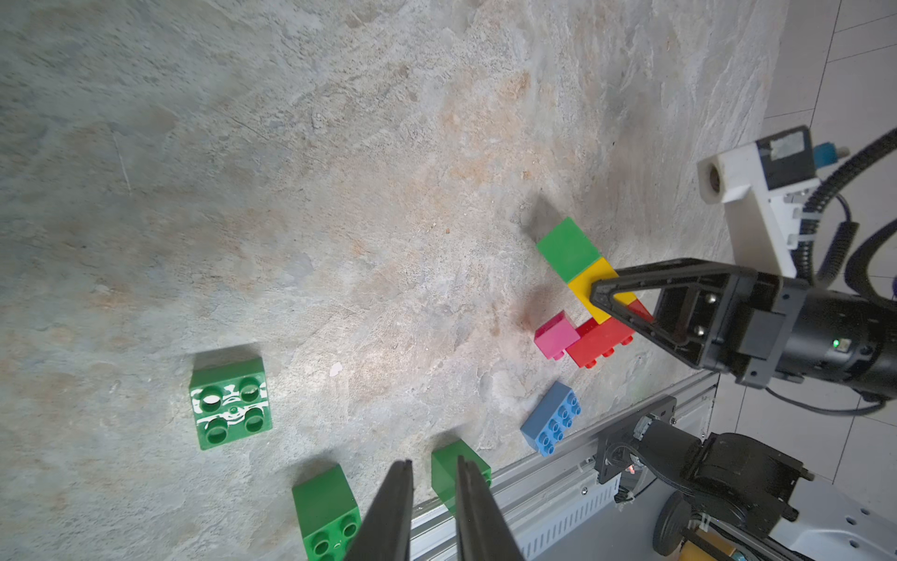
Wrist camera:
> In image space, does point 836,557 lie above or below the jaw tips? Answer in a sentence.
Point 836,557 appears below the jaw tips in the image.
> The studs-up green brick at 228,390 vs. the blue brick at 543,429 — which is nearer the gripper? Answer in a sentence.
The closer one is the studs-up green brick.
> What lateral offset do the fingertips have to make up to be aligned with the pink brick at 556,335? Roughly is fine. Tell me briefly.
Estimate: 0.10 m to the right.
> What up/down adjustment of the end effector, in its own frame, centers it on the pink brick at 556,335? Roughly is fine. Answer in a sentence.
The gripper should go 0.06 m down.
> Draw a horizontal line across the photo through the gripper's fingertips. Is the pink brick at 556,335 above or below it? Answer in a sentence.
The pink brick at 556,335 appears above the gripper's fingertips in the photo.
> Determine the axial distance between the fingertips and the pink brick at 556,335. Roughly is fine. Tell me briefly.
About 0.16 m along the axis.
